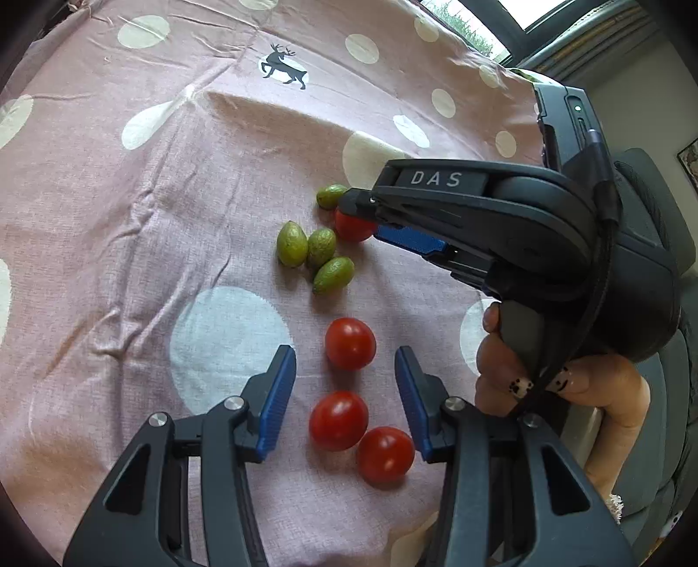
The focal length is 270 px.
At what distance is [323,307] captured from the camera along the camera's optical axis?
0.158 meters

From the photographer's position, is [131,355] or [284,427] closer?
[131,355]

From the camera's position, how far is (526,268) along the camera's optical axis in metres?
0.078

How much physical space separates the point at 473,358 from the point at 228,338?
0.589 feet

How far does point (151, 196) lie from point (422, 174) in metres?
0.121

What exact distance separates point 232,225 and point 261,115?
0.094m

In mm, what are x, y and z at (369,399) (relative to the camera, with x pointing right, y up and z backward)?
(12, -68, -148)

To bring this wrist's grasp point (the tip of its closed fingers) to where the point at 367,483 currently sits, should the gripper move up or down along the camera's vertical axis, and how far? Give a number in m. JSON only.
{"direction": "down", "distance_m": 0.071}

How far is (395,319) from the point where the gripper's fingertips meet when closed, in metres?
0.062

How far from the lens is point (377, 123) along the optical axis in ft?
0.948

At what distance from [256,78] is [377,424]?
1.066 feet

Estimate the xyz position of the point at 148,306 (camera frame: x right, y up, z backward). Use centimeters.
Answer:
(-8.4, -0.9, -8.8)

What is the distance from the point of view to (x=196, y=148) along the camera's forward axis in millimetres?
126

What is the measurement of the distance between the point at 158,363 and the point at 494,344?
135 mm

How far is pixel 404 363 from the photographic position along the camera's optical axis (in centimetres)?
10.4

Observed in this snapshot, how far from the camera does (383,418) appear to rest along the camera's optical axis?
14.7 cm

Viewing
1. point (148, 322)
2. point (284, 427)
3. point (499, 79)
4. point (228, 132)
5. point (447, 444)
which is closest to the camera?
point (447, 444)

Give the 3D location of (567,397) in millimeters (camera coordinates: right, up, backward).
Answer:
(76, -39, -64)

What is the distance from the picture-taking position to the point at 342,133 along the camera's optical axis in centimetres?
19.5

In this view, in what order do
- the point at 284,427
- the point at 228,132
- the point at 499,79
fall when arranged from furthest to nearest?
the point at 499,79
the point at 228,132
the point at 284,427

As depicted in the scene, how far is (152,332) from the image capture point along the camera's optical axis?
0.088 metres

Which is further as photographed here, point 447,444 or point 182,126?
point 182,126

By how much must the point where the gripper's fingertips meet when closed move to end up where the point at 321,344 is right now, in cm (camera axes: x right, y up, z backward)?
(-1.6, 0.1, -1.7)

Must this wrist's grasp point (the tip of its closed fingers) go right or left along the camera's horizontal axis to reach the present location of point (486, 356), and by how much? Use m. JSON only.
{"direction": "right", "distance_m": 0.052}

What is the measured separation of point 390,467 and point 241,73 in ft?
1.140

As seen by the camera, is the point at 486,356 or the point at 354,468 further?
the point at 354,468

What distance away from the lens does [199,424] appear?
65mm
